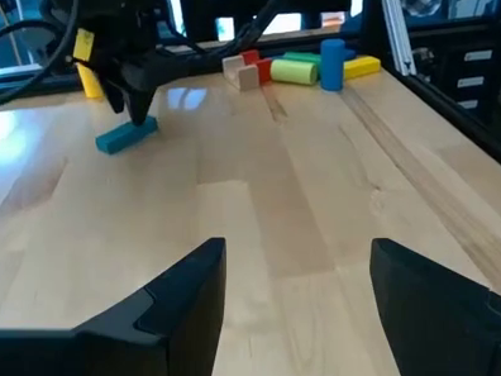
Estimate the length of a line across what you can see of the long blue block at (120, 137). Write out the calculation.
Physical span ≈ 7.5 cm
Edge pixels: (99, 148), (156, 120)
Span in the image = √((156 - 99)² + (148 - 120)²) = 64 px
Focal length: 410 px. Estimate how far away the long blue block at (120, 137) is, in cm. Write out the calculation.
Depth = focal length × physical span / span in the image = 410 × 7.5 / 64 = 48.0 cm
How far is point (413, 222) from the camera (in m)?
0.32
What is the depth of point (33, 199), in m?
0.38
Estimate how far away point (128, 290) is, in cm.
28.2
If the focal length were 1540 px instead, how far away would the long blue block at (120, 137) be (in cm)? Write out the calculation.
Depth = focal length × physical span / span in the image = 1540 × 7.5 / 64 = 180.5 cm
